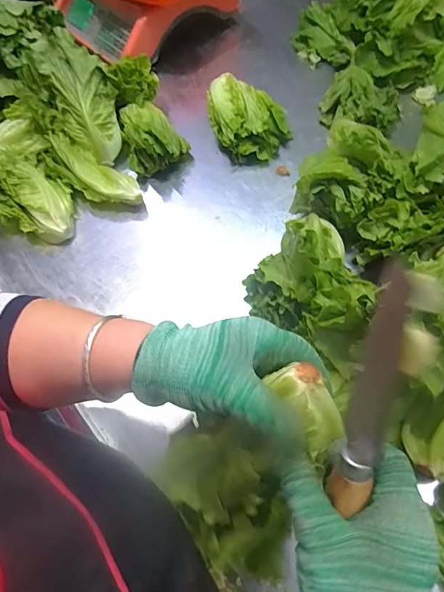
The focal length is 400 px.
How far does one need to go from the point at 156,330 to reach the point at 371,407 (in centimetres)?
14.3

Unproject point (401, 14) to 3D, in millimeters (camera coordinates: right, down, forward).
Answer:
(296, -466, 640)

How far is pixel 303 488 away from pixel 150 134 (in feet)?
1.743

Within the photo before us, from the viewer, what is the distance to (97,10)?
2.440 ft

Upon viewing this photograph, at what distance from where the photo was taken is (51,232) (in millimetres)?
574

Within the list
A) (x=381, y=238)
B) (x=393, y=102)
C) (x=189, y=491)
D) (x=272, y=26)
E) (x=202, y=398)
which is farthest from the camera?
(x=272, y=26)

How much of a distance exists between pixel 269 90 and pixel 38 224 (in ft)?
1.519

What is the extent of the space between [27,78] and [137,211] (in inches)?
9.99

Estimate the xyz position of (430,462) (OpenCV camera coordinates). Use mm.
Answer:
(201, 160, 390)

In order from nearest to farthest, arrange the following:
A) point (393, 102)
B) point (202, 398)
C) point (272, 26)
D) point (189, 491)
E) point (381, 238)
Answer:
point (202, 398)
point (189, 491)
point (381, 238)
point (393, 102)
point (272, 26)

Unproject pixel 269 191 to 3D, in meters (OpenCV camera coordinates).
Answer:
(0.073, -0.160, 0.613)

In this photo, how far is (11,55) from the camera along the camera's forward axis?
68.1 cm

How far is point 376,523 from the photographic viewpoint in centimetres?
20.6

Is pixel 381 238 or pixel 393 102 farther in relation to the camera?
pixel 393 102

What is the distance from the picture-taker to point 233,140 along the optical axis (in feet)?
2.024

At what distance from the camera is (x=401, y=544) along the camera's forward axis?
19.8 centimetres

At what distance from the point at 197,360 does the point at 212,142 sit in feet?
1.696

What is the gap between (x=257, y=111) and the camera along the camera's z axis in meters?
0.616

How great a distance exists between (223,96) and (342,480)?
0.609 metres

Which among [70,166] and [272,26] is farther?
[272,26]

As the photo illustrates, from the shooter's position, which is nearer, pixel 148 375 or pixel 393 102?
pixel 148 375

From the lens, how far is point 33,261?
0.586 m

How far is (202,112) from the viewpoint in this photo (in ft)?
2.359
